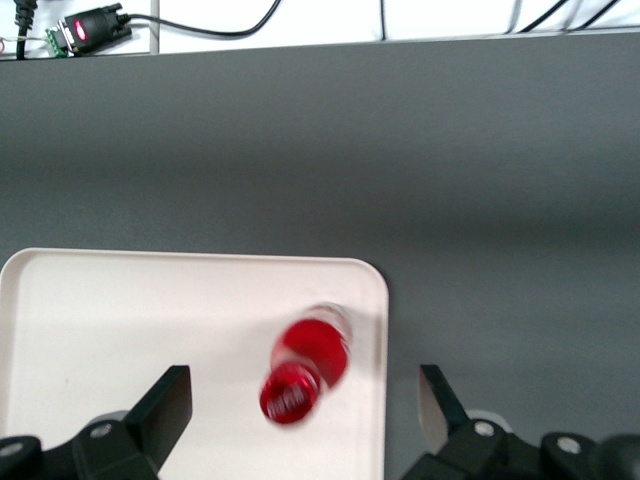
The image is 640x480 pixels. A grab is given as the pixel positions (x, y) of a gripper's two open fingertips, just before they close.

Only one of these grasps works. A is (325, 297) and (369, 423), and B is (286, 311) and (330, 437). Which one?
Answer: B

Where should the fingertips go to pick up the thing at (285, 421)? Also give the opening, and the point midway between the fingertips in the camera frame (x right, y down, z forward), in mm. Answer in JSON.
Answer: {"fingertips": [[258, 345], [345, 381]], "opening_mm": 52, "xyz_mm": [-13, 69, 215]}

